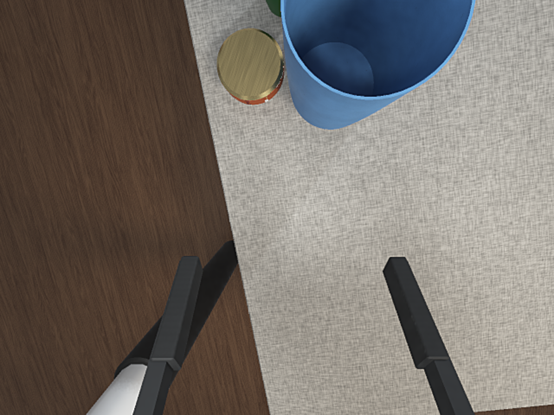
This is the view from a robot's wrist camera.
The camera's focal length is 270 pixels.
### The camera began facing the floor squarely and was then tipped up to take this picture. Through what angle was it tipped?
10°

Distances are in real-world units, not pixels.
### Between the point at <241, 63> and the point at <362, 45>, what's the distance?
0.15m

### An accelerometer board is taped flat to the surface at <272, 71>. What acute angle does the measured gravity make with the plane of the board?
90°

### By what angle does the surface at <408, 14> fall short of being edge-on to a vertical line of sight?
1°

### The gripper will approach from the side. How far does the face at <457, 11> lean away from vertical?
0°

